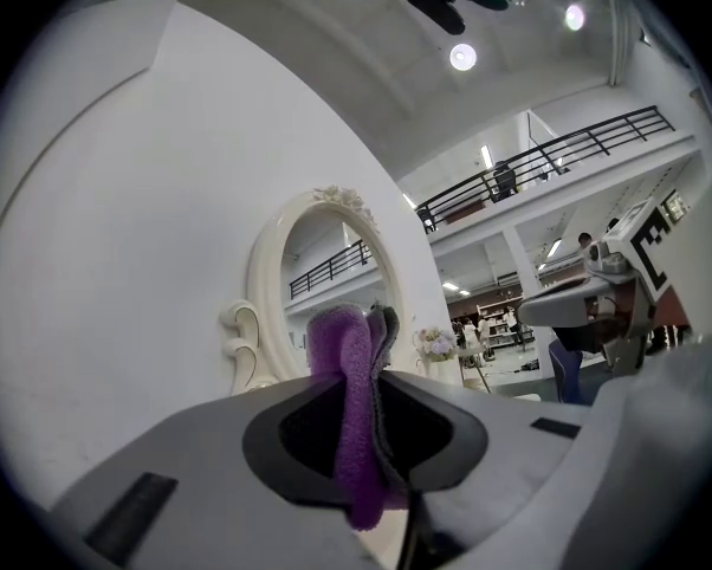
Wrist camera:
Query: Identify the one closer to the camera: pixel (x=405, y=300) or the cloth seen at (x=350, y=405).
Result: cloth seen at (x=350, y=405)
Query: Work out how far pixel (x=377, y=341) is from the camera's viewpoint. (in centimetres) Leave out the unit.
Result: 10.9
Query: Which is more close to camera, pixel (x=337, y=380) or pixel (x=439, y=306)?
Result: pixel (x=337, y=380)
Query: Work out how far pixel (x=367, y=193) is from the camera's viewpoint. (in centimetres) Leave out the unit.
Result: 83.0
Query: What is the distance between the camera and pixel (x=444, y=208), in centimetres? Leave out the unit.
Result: 316.0
